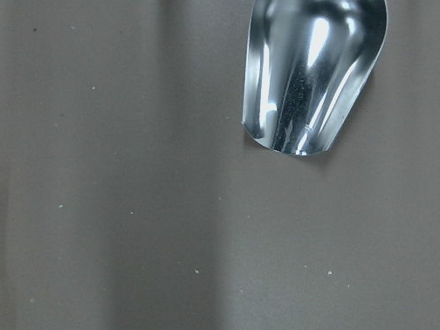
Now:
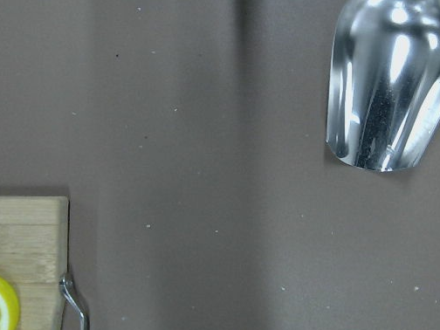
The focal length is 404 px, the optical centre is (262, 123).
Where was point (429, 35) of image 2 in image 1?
[348, 19]
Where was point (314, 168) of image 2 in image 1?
[234, 151]
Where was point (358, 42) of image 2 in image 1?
[276, 25]
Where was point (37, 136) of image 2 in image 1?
out of view
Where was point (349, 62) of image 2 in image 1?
[266, 45]
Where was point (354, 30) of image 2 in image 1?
[271, 13]
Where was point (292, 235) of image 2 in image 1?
[208, 218]
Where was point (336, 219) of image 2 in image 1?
[253, 203]
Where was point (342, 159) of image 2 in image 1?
[258, 140]
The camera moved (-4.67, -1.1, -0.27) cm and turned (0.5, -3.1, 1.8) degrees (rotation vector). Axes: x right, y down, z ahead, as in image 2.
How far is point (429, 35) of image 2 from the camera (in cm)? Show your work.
Same point in image 1: (348, 19)
Lens distortion: small
Corrected for the turn = (348, 19) rotated by (-0.5, 3.1, -1.8) degrees = (368, 18)
Disparity in x = 368 - 429 = -61 px
Pixels from centre = 368 - 262 = 106 px
Depth = (focal length × move right - pixels from centre × move ahead) / disparity = (404 × (-4.67) - 106 × (-0.27)) / (-61) = (-1886.68 - (-28.62)) / (-61) = -1858.06 / (-61) = 30.5 cm
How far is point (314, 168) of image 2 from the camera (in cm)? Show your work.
Same point in image 1: (234, 151)
Lens distortion: small
Corrected for the turn = (234, 151) rotated by (-0.5, 3.1, -1.8) degrees = (257, 155)
Disparity in x = 257 - 314 = -57 px
Pixels from centre = 257 - 262 = -5 px
Depth = (focal length × move right - pixels from centre × move ahead) / disparity = (404 × (-4.67) - (-5) × (-0.27)) / (-57) = (-1886.68 - 1.35) / (-57) = -1888.03 / (-57) = 33.1 cm
